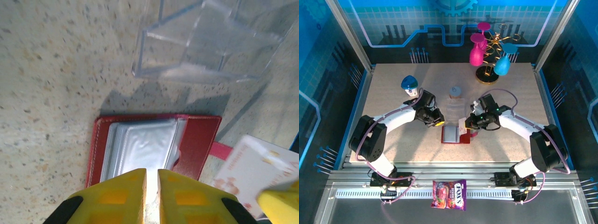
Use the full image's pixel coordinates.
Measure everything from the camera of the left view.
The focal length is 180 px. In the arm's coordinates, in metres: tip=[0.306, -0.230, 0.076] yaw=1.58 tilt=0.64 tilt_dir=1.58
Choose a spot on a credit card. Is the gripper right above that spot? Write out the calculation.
Credit card: at (250, 168)
Where the gripper would land: (105, 128)
Gap right in the picture ≈ 0.093 m
Gap up in the picture ≈ -0.037 m
Picture right, in the arm's axes = (cos(yaw), sin(yaw)) = (cos(1.58), sin(1.58)) = (-0.009, 1.000)
Picture up, in the arm's axes = (-sin(yaw), cos(yaw)) = (-1.000, -0.009)
Move = gap right × picture right + gap up × picture up = 0.093 × (-0.009, 1.000) + (-0.037) × (-1.000, -0.009) = (0.036, 0.093) m
Goal = tip + move = (0.306, -0.230) + (0.036, 0.093) = (0.342, -0.137) m
Distance to move = √(0.036² + 0.093²) = 0.100 m
Lined up (within 0.02 m)? 0.100 ≥ 0.02, so no
